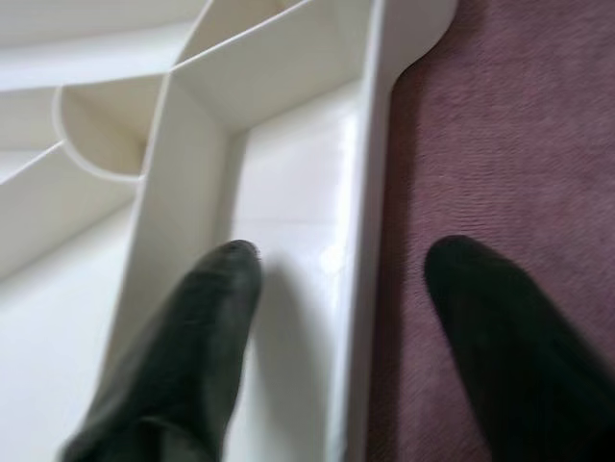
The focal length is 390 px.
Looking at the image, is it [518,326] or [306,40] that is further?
[306,40]

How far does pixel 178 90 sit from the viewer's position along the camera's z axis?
12.0cm

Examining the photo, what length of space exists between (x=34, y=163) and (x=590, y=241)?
0.163 metres

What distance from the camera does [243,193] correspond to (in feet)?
0.449

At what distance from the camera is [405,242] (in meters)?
0.113

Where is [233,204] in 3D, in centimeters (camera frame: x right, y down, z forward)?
(-2.7, -1.0, 13.7)

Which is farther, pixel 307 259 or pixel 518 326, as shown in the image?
pixel 307 259

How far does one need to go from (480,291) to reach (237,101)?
0.324 feet

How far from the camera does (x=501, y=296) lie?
2.76 inches

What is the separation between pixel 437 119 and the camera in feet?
0.390

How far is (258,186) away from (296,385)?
0.067 meters

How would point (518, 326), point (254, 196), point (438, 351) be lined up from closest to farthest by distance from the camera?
point (518, 326) → point (438, 351) → point (254, 196)

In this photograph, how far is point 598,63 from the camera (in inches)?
4.25

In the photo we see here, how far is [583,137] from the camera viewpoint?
104 millimetres

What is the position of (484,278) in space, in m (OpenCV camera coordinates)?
(0.034, 0.009, 0.076)

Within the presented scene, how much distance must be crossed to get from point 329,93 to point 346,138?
2.1 centimetres

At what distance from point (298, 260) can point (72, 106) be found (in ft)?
0.286

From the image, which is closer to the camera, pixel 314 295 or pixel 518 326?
pixel 518 326

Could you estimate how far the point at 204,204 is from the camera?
132mm

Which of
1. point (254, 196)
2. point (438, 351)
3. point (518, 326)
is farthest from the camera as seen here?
point (254, 196)

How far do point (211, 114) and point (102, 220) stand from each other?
61 mm

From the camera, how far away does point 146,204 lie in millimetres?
107

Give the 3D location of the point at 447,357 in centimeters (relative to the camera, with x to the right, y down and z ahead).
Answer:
(3.4, 3.1, 9.6)
